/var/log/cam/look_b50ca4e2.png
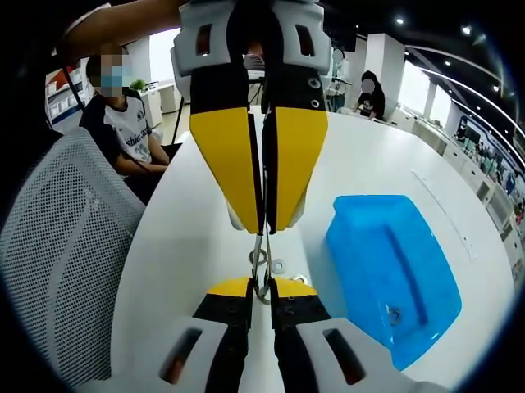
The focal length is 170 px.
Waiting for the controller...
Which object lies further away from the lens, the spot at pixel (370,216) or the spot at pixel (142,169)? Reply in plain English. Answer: Checking the spot at pixel (370,216) against the spot at pixel (142,169), the farther from the camera turns out to be the spot at pixel (142,169).
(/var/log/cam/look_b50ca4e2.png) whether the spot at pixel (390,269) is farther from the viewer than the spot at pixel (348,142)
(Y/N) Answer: N
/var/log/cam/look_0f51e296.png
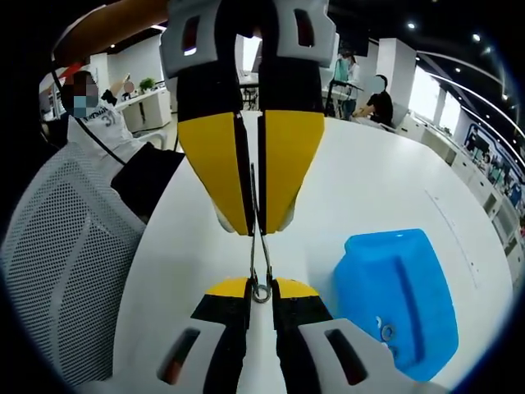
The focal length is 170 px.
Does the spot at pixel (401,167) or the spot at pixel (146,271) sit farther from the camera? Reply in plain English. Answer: Of the spot at pixel (401,167) and the spot at pixel (146,271), the one farther from the camera is the spot at pixel (401,167).
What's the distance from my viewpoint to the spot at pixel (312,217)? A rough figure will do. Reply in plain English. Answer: The depth of the spot at pixel (312,217) is 22 centimetres.
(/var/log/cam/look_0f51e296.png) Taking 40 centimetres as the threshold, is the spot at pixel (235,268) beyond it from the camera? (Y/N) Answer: N
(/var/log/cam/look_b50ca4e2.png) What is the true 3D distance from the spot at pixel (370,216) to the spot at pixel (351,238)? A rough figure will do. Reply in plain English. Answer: The spot at pixel (370,216) and the spot at pixel (351,238) are 7 centimetres apart.
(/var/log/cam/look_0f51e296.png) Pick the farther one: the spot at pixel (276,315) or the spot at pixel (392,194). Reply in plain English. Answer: Comparing the spot at pixel (392,194) and the spot at pixel (276,315), the more distant object is the spot at pixel (392,194).
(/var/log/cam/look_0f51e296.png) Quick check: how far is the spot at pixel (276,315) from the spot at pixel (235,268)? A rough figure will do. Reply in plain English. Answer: The direct distance between the spot at pixel (276,315) and the spot at pixel (235,268) works out to 10 centimetres.
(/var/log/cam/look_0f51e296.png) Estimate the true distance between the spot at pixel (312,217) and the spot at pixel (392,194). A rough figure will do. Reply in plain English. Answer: Measured point to point, the spot at pixel (312,217) and the spot at pixel (392,194) are 20 centimetres apart.
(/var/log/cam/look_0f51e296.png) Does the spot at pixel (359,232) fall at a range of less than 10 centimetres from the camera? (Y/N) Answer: N
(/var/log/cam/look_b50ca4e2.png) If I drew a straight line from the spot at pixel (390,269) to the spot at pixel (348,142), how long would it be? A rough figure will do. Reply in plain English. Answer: Measured in 3D, the distance from the spot at pixel (390,269) to the spot at pixel (348,142) is 35 centimetres.
